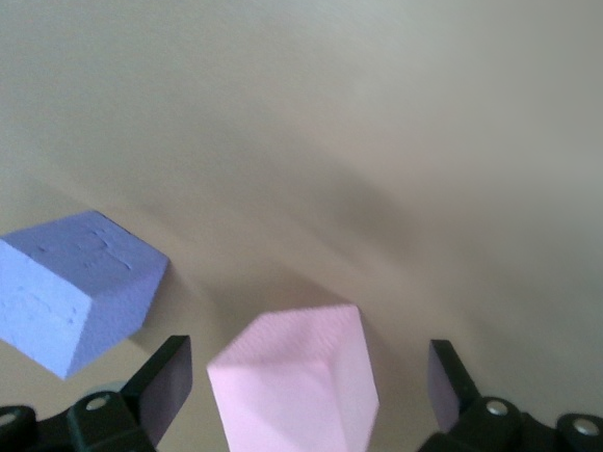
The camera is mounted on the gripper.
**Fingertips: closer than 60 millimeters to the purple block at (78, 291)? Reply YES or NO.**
NO.

